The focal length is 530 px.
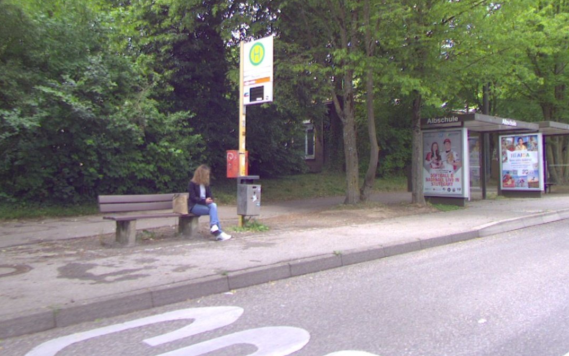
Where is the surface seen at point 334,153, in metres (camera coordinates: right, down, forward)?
(2.22, -1.10, 24.95)

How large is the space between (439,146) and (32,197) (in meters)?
11.3

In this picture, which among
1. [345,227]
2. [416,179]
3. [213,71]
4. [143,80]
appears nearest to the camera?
[345,227]

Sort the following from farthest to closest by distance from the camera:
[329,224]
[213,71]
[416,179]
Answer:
[213,71]
[416,179]
[329,224]

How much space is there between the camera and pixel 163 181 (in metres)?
15.2

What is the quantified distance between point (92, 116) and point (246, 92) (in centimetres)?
485

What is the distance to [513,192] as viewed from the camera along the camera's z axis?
19.8 meters

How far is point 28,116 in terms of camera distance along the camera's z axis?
1183cm

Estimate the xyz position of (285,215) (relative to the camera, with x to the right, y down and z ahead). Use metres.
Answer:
(0.00, 0.84, 12.51)

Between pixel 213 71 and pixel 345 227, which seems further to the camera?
pixel 213 71

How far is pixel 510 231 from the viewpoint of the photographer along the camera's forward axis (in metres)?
10.8

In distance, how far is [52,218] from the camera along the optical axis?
11.2 meters

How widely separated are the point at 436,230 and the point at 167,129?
8.53 meters

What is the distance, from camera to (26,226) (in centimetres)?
990

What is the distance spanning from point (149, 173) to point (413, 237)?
8.32 meters

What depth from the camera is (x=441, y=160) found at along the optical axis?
16.8m

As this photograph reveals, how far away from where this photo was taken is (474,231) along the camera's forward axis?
393 inches

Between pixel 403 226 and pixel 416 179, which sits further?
pixel 416 179

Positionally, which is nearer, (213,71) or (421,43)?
(421,43)

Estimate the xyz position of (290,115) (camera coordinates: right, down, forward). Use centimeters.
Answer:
(23, -255, 2266)

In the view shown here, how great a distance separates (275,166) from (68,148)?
33.1ft

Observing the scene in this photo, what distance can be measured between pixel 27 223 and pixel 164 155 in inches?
204

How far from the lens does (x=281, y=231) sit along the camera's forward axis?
9.53 m
